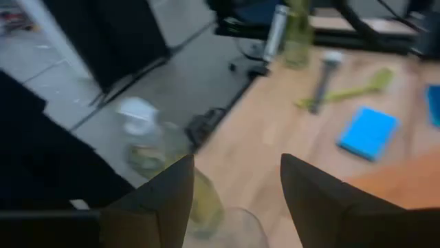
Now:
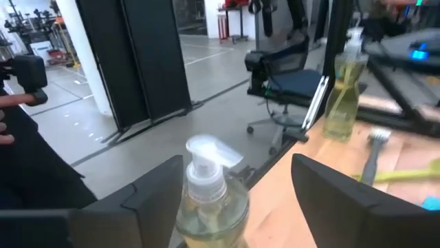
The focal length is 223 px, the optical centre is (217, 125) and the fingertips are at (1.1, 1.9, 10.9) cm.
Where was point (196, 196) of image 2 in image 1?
[140, 144]
